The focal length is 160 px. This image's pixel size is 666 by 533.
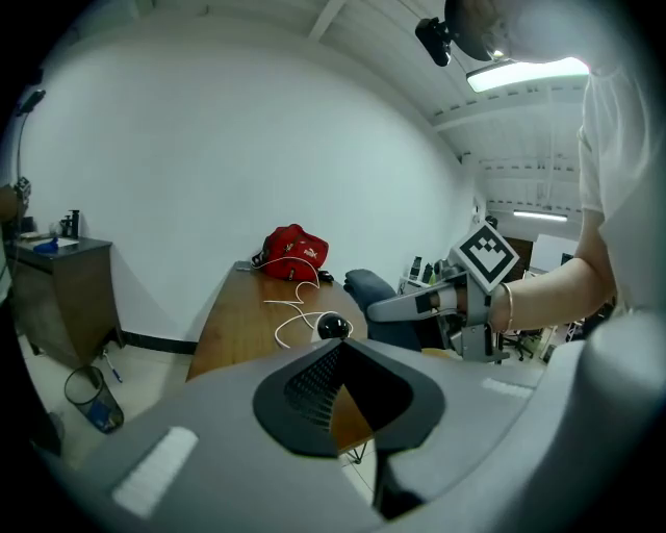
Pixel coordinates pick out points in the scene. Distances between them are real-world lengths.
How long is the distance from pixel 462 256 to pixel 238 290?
62.7cm

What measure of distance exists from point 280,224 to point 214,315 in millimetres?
732

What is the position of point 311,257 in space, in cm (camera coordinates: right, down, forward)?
(-13.2, -3.9, 83.7)

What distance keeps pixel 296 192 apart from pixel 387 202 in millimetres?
824

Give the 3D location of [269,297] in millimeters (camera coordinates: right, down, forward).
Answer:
(-244, 117, 538)

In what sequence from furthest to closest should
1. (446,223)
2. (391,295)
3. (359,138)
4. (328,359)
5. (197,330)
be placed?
(446,223)
(359,138)
(197,330)
(391,295)
(328,359)

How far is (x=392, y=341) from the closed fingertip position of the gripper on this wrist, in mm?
104

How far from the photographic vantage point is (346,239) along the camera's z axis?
1207mm

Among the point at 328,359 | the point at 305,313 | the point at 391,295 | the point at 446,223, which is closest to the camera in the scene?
the point at 328,359

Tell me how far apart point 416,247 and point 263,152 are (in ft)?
5.560

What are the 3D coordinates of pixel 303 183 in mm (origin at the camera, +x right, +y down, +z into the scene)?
(-217, -537, 958)

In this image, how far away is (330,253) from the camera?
1.170 m

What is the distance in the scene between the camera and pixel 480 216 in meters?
2.152

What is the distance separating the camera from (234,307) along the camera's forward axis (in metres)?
0.406

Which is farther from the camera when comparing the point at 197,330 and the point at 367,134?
the point at 367,134

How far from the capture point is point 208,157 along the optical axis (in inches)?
25.82

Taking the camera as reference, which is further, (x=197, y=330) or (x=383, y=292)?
(x=197, y=330)

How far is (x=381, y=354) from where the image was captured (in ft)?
0.264

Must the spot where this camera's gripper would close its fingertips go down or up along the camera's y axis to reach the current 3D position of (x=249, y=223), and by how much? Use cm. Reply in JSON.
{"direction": "up", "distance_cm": 30.5}

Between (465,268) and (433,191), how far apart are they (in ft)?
6.718

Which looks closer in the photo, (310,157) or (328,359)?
(328,359)

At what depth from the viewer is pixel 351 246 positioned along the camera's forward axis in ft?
4.077

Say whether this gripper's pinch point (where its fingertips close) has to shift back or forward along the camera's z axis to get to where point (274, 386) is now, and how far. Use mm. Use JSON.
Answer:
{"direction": "back", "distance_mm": 59}

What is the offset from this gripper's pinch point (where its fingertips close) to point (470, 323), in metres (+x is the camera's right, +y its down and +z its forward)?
(0.139, 0.011, 0.025)

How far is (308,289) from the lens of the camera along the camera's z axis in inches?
27.87

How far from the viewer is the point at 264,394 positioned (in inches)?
1.81

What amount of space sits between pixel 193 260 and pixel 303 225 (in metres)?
0.731
